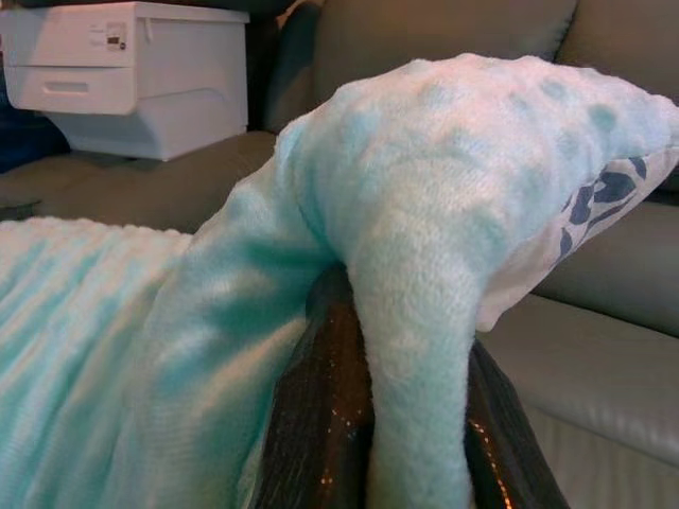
Input: From the camera, how far is pixel (x=127, y=327) (centimetres)? Digits only.
Output: 13.6
Input: the depth at pixel (x=176, y=322) (centimetres)? Digits only.
Output: 9.8
Input: Compare the depth of pixel (x=28, y=418) and pixel (x=352, y=349). Which is farther?
Output: pixel (x=28, y=418)
